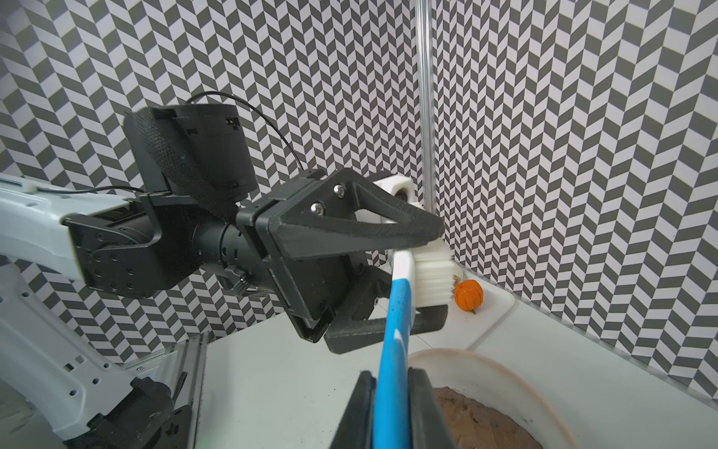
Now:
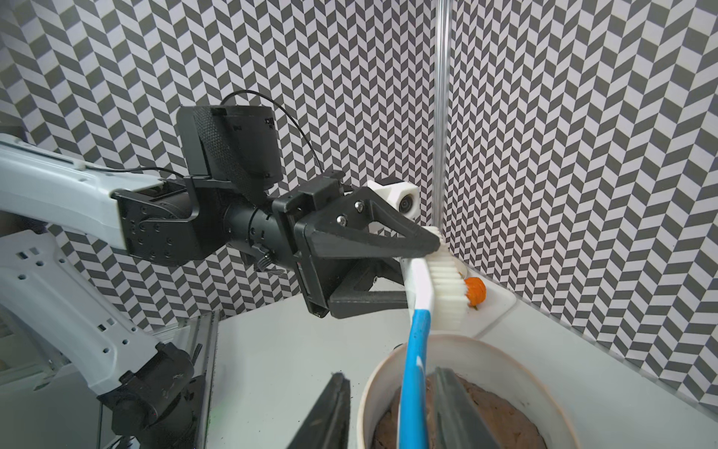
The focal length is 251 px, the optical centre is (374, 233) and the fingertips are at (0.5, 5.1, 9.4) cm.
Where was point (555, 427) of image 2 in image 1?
[559, 445]
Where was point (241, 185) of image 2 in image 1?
[202, 198]
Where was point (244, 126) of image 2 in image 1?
[200, 128]
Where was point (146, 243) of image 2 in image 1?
[104, 274]
